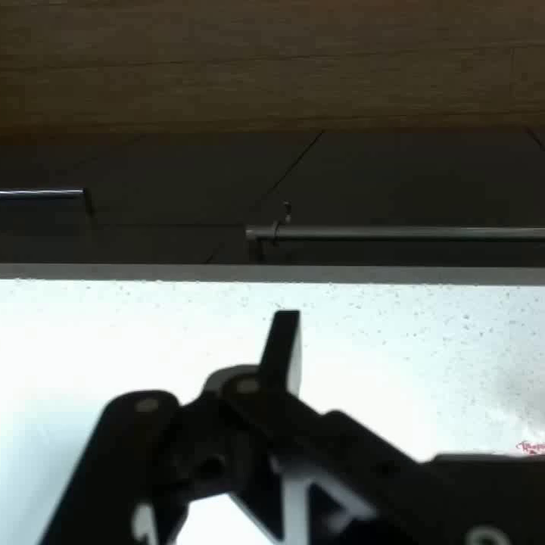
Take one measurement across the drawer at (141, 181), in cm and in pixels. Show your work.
Real size ~ 34.7 cm
Endpoints: (60, 184), (282, 176)
Size in the image = sqrt((282 - 60)**2 + (184 - 176)**2) = 222 px
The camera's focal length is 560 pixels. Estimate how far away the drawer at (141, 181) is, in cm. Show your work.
Distance = focal length * real size / size in the image = 560 * 34.7 / 222 = 87.5 cm
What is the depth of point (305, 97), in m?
1.273
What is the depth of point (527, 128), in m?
1.128
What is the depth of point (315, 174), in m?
0.860
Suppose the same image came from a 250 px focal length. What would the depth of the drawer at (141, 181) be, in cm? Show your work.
Distance = focal length * real size / size in the image = 250 * 34.7 / 222 = 39.1 cm
